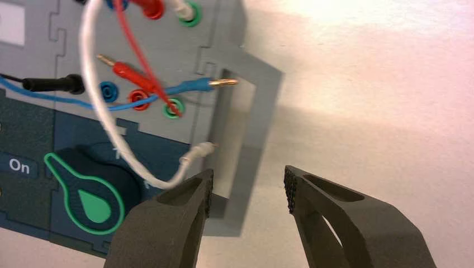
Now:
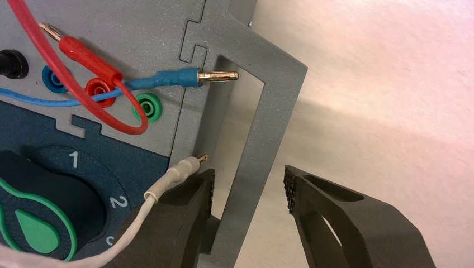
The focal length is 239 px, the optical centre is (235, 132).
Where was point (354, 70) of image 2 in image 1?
hidden
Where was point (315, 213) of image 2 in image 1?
on the gripper
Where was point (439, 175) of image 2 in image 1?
[318, 123]
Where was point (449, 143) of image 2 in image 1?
[318, 95]
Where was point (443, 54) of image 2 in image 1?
[294, 27]
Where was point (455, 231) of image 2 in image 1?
[343, 169]
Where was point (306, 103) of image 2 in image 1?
hidden
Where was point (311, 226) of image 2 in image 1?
on the gripper
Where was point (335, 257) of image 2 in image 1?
on the gripper
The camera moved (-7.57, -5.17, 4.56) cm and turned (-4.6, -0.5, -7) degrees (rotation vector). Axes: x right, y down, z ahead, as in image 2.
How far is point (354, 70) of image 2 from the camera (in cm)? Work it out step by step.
Same point in image 1: hidden, so can't triangulate
Depth ≈ 17.4 cm
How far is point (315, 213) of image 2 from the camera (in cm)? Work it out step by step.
Same point in image 1: it moves with the camera, so can't triangulate
Depth ≈ 11.1 cm
